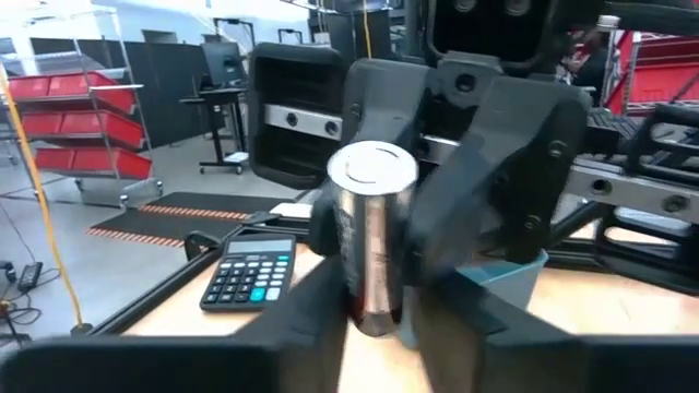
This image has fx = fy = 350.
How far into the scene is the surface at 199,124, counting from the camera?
4759 mm

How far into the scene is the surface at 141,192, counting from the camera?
3627 mm

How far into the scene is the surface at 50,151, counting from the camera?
3430 mm

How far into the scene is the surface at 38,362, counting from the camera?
35 mm

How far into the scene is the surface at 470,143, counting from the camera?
101 mm

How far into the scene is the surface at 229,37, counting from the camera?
4312 mm

